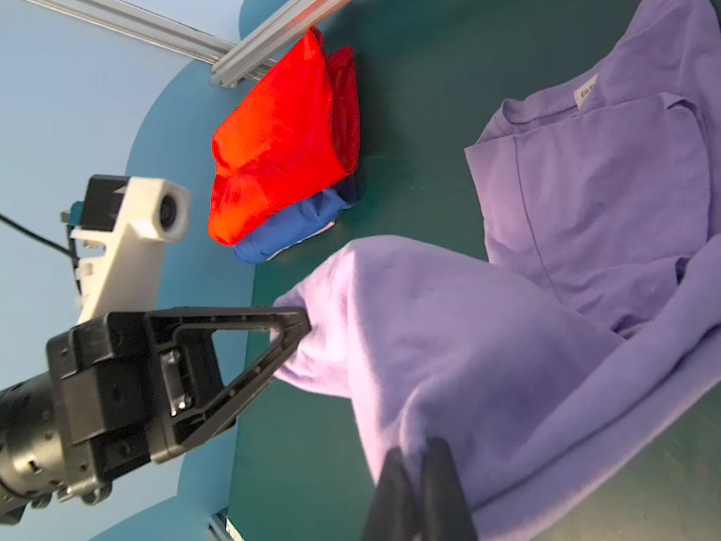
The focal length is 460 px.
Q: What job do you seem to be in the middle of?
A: It looks like I'm folding or straightening out a garment with two robot arms.
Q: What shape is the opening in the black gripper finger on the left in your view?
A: The opening is roughly triangular.
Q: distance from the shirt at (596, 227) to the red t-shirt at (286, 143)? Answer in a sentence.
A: That's roughly 377 millimeters.
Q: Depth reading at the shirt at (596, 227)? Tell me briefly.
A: Close to 298 millimeters.
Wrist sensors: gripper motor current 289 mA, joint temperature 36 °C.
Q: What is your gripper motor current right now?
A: My gripper motor current is 289 mA.
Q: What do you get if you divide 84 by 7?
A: Dividing 84 by 7 gives 12.
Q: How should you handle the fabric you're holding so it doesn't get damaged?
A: Pinch it firmly, move slowly, don't overstretch it.
